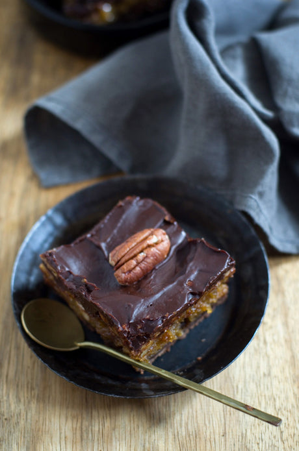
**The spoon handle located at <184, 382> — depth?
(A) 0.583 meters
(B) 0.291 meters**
(B)

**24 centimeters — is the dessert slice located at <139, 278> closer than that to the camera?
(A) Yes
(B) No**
(B)

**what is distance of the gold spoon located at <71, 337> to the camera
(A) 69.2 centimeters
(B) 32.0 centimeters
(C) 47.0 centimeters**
(B)

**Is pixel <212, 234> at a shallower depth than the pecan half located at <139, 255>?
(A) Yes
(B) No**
(B)

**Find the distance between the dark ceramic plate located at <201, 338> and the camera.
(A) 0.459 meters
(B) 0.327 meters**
(B)

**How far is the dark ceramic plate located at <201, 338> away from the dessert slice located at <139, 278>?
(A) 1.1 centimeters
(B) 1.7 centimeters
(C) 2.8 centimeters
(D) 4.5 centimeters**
(D)

